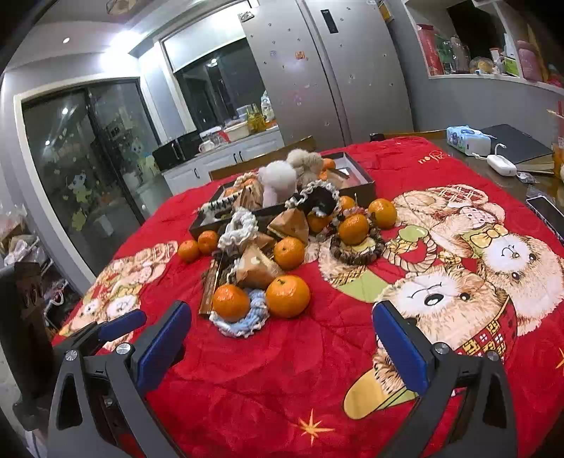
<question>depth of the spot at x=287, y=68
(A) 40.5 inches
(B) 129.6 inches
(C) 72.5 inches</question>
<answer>A</answer>
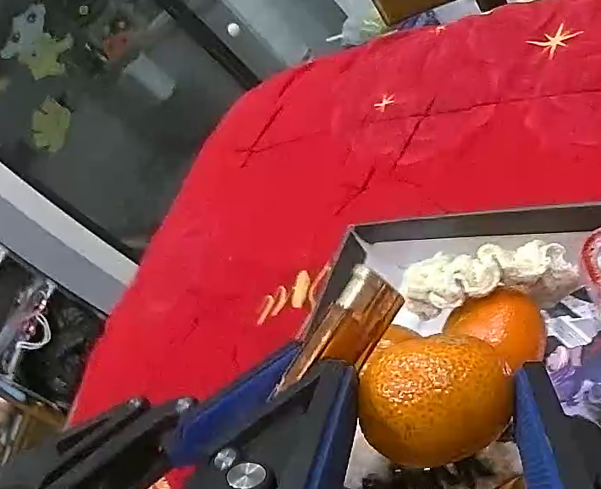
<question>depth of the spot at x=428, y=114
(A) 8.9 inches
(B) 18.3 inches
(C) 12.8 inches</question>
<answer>C</answer>
